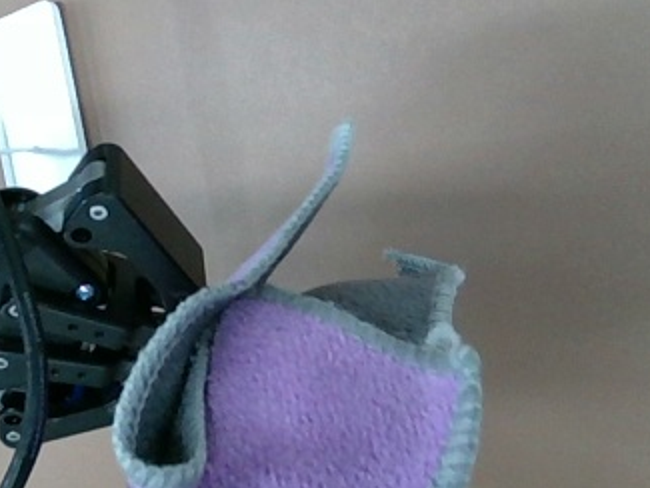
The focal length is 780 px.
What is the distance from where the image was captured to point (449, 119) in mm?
500

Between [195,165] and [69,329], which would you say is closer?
[69,329]

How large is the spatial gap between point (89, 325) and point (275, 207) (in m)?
0.33

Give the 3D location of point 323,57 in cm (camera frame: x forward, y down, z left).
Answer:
(53.2, -12.9, 0.2)

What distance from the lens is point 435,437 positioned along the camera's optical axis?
0.13 m

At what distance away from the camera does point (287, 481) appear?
128mm

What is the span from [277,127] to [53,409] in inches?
13.15

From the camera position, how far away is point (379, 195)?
53.1 cm

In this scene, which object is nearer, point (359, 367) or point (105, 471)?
point (359, 367)

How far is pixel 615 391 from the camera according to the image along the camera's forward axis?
48.4 cm

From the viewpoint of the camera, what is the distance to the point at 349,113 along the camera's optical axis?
0.53 m

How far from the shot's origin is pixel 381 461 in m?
0.13

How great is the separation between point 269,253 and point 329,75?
38.4 cm

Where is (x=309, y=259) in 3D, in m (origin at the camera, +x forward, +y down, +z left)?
(0.564, 0.010, 0.013)

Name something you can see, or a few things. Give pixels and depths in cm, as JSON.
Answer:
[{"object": "folded purple towel", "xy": [319, 419], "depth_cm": 13.2}]

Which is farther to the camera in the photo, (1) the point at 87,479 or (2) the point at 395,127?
(1) the point at 87,479

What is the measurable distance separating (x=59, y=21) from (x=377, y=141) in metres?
0.30

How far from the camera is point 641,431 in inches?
18.97
